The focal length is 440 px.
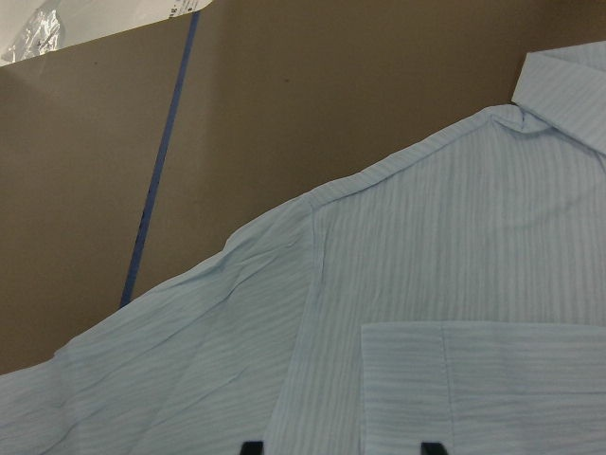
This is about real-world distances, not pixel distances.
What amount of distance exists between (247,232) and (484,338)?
0.584 ft

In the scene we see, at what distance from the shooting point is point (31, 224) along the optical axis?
44.0cm

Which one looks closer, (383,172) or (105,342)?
(383,172)

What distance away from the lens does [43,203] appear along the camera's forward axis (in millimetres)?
446

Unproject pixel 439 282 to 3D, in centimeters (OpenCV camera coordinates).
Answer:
(8.3, 3.5, 26.7)

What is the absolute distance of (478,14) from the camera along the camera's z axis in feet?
1.078

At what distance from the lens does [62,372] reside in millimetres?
350

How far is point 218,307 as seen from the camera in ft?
1.049

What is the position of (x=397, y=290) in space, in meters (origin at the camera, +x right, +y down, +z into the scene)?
(0.058, 0.040, 0.275)

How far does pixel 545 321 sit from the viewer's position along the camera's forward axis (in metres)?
0.237

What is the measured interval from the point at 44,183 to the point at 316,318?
1.128 feet

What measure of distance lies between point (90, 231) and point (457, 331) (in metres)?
0.327

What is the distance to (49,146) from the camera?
480 mm

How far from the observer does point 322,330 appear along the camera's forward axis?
284 millimetres

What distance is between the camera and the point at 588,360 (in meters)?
0.223

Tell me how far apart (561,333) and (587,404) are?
0.117 ft

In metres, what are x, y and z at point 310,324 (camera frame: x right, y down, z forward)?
(0.004, 0.065, 0.288)

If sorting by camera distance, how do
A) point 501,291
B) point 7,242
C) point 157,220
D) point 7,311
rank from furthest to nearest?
1. point 7,242
2. point 7,311
3. point 157,220
4. point 501,291

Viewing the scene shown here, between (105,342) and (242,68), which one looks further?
(242,68)

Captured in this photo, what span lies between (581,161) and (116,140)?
398 mm

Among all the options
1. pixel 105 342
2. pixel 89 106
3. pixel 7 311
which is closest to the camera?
pixel 105 342

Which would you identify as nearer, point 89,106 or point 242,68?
point 242,68

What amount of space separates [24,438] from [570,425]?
0.381m
